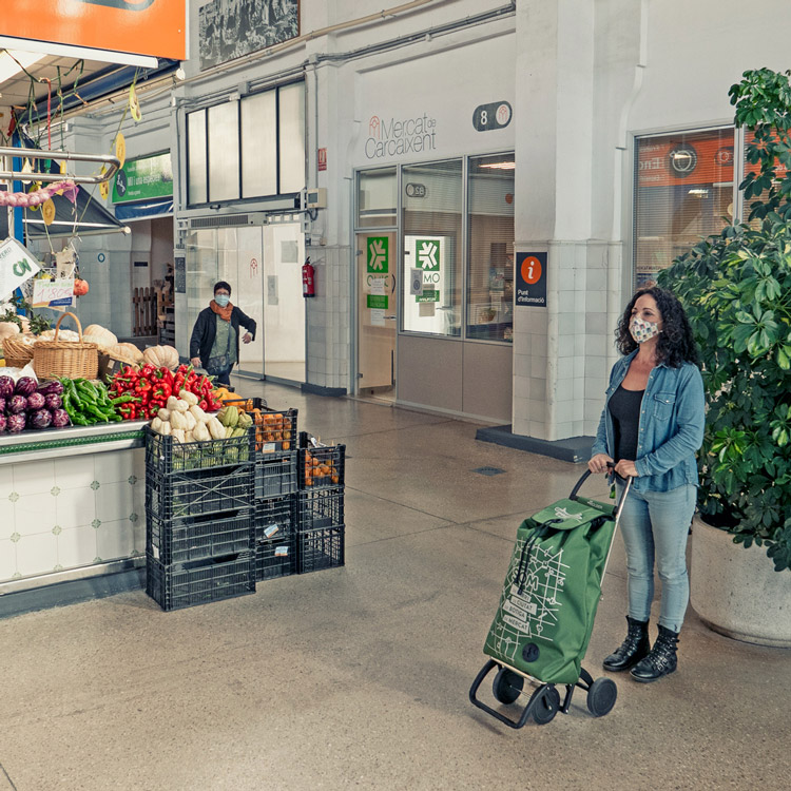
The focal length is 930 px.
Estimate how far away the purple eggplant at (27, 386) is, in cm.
525.0
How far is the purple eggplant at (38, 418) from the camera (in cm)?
516.0
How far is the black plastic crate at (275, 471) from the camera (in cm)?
560.5
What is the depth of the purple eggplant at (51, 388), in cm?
534.8
